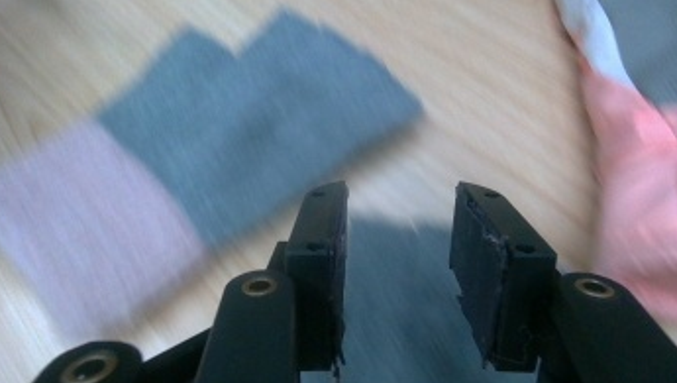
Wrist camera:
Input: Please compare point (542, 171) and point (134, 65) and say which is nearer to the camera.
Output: Point (542, 171).
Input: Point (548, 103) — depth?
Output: 18.9 cm.
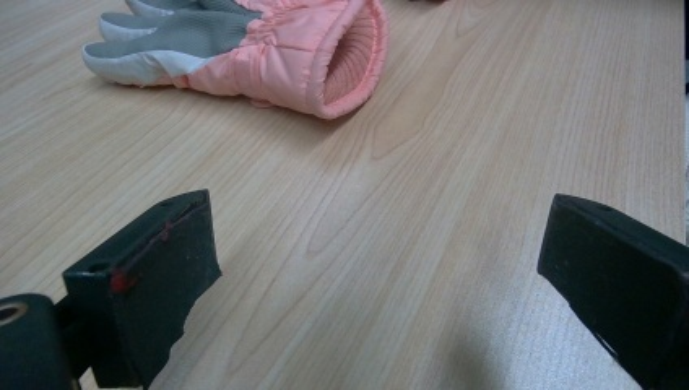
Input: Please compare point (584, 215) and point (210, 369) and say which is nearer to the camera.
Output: Point (584, 215).
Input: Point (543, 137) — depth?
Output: 17.5 cm.
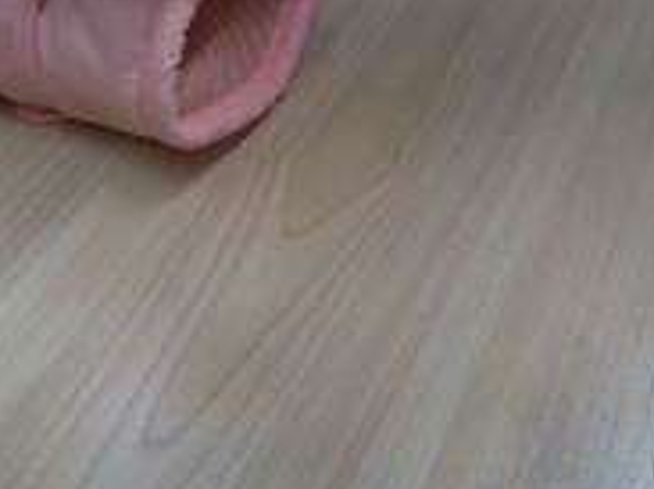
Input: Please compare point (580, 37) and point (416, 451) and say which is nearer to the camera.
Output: Point (416, 451).
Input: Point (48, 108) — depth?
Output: 19.7 cm.
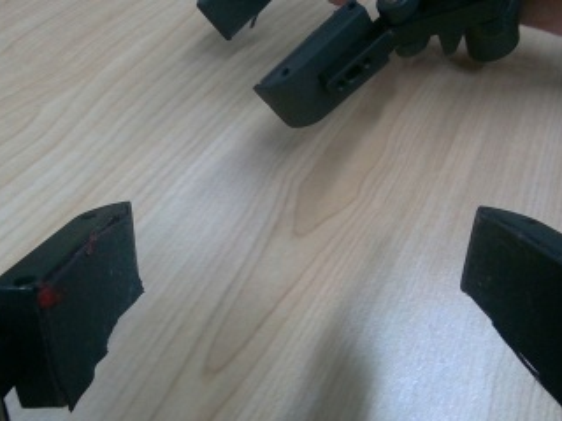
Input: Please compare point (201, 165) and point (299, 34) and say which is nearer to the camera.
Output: Point (201, 165).
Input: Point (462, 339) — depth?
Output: 13.4 cm.
